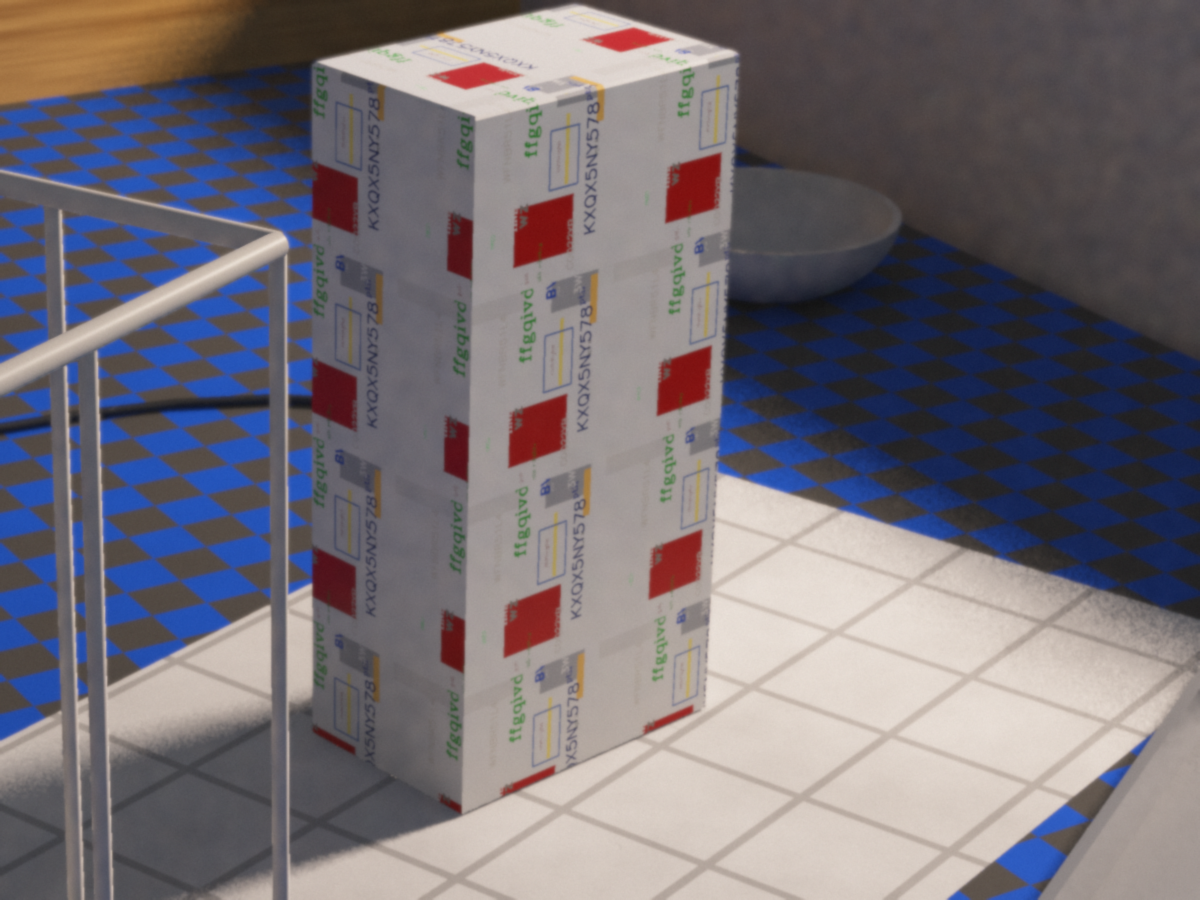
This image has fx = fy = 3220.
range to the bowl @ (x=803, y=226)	120.2 cm
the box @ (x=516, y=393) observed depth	77.1 cm
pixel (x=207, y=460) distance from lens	100.7 cm
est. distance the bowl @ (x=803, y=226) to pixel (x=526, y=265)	45.3 cm
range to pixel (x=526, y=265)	76.0 cm
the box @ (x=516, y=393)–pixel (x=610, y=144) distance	6.4 cm
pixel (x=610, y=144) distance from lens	76.8 cm
